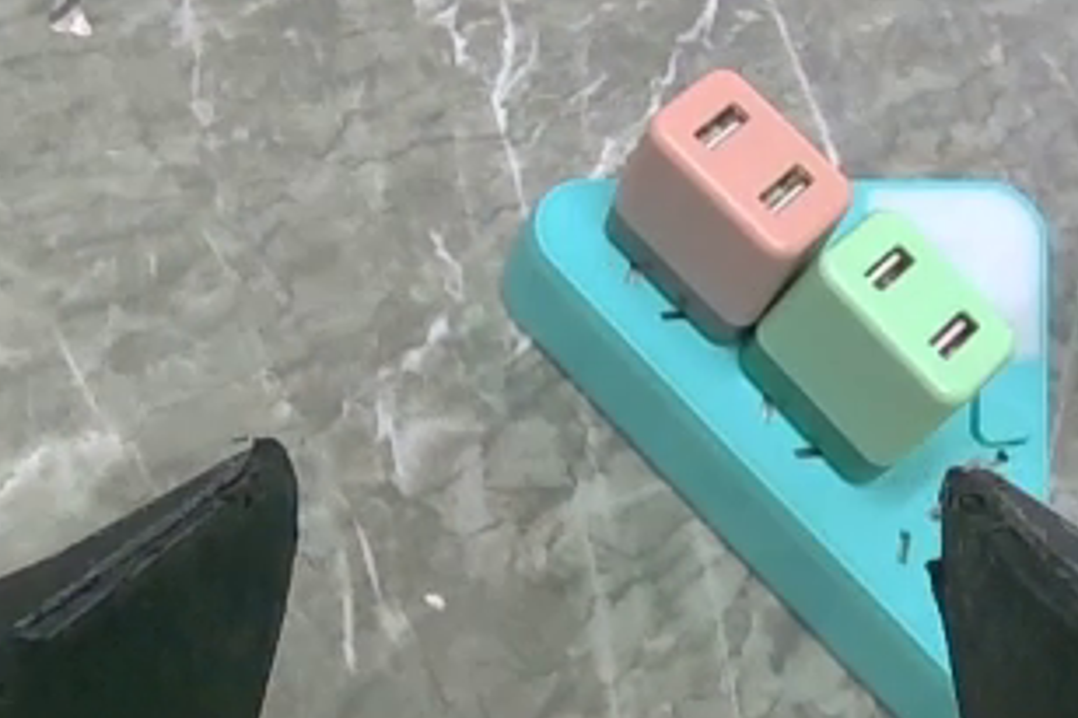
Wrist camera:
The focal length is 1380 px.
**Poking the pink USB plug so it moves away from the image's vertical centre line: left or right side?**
Left

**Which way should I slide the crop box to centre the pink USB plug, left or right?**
Right

